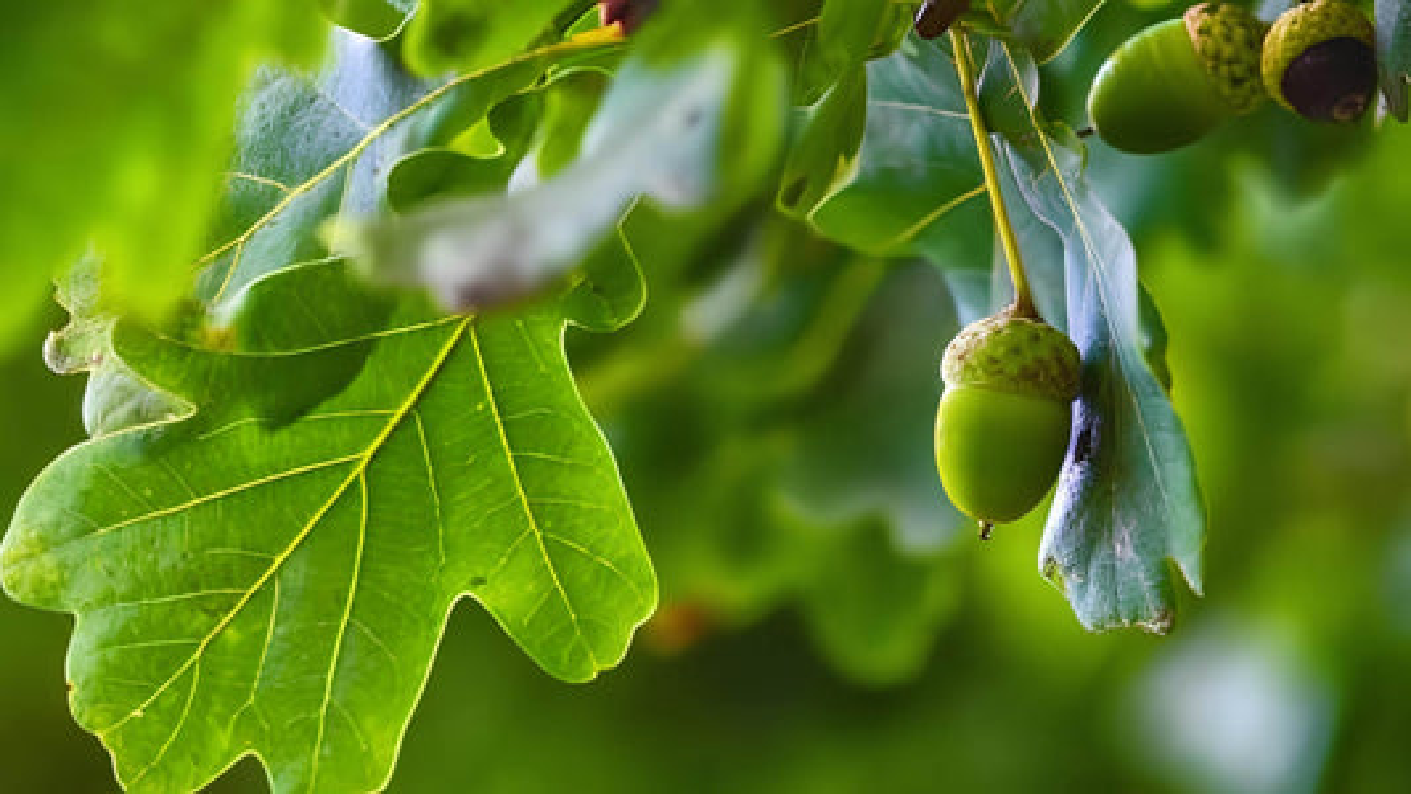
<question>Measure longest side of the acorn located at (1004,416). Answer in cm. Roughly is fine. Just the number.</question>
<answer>3</answer>
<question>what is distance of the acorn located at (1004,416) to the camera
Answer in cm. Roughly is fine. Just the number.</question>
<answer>35</answer>
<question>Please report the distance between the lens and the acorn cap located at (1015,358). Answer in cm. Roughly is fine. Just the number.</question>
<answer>36</answer>
